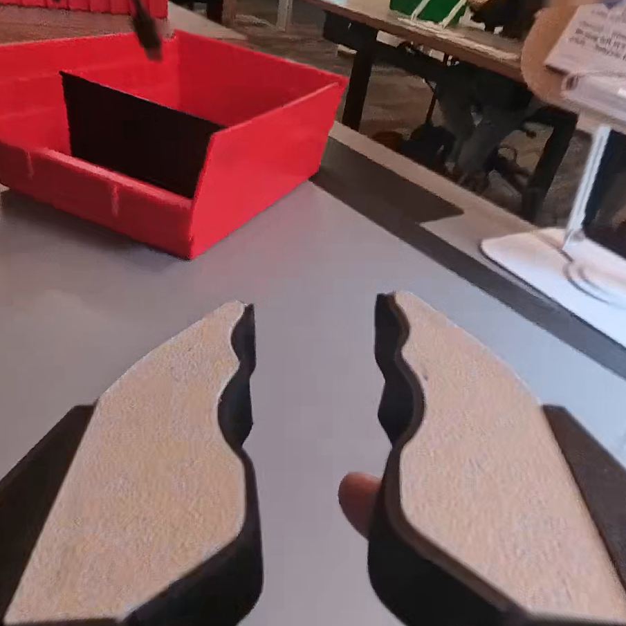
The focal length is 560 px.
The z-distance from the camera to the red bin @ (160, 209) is 0.41 metres.
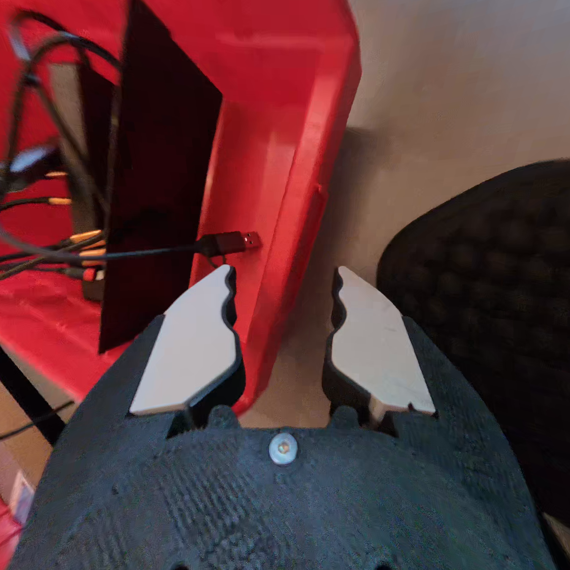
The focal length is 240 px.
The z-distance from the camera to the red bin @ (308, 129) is 0.11 metres.
